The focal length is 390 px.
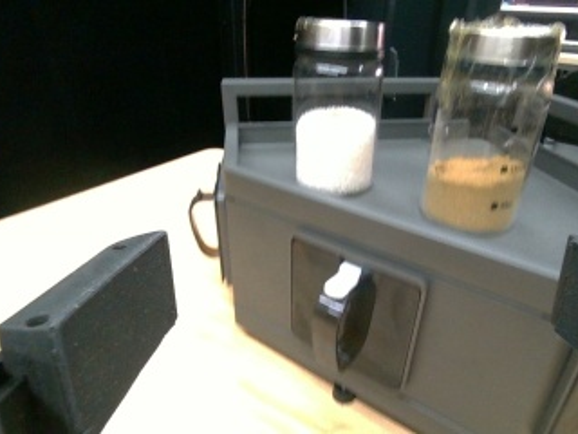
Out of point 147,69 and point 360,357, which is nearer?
point 360,357

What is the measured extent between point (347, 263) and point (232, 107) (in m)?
0.195

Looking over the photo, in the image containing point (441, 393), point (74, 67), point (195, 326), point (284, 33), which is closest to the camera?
point (441, 393)

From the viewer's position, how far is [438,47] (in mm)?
2020

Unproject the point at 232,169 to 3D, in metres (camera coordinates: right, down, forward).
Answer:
(-0.029, -0.025, 0.210)

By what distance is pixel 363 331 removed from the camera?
18.0 cm

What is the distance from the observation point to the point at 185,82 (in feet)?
4.148

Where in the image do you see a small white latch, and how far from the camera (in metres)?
(344,279), 0.168 metres

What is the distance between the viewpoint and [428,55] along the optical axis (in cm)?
198.9

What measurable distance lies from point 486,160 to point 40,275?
34.7 cm

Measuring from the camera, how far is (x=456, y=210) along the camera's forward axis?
205 millimetres

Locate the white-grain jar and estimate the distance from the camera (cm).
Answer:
(335,109), 21.8 cm

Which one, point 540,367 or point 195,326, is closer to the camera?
point 540,367

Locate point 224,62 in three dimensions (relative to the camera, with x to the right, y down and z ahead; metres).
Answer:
(-0.214, -0.525, 1.359)

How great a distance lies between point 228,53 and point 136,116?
0.383m

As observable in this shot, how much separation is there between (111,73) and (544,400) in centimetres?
118.8

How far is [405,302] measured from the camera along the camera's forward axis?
166 mm

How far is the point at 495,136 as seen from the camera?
182 mm

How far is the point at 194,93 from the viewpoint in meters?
1.303
